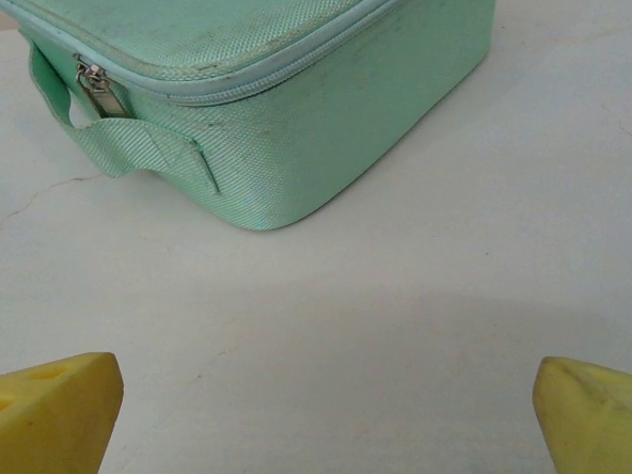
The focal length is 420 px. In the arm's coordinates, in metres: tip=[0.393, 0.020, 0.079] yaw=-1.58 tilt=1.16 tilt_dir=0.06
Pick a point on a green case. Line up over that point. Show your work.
Green case: pixel (303, 98)
Where the gripper would land: (353, 444)
Offset right in the picture ≈ -0.011 m
Offset up in the picture ≈ 0.110 m
Picture right, in the arm's axes = (cos(yaw), sin(yaw)) = (cos(-1.58), sin(-1.58)) = (-0.009, -1.000)
Picture up, in the arm's axes = (-sin(yaw), cos(yaw)) = (1.000, -0.009)
Move = offset right × picture right + offset up × picture up = -0.011 × (-0.009, -1.000) + 0.110 × (1.000, -0.009) = (0.110, 0.010) m
Target = tip + move = (0.393, 0.020) + (0.110, 0.010) = (0.503, 0.030) m
Distance to move = √(0.110² + 0.010²) = 0.110 m
Lined up before the move (within 0.02 m)? 0.110 ≥ 0.02, so no
